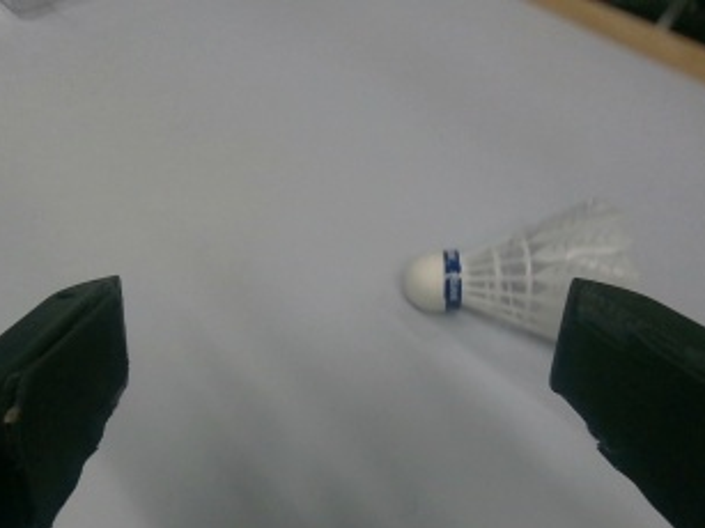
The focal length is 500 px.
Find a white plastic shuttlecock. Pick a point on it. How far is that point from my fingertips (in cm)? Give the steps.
Where the fingertips would meet: at (328, 304), depth ~ 11.2 cm
White plastic shuttlecock: at (506, 281), depth ~ 19.2 cm
Forward = object depth - fingertip depth = 19.2 - 11.2 = 8.0 cm
Right of the fingertips ~ 7.5 cm
Down from the fingertips ~ -0.4 cm
Distance = sqrt(forward**2 + right**2 + down**2) = sqrt(8.0**2 + 7.5**2 + (-0.4)**2) = 11.0 cm
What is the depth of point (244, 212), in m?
0.25
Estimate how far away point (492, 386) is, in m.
0.20
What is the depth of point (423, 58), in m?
0.33
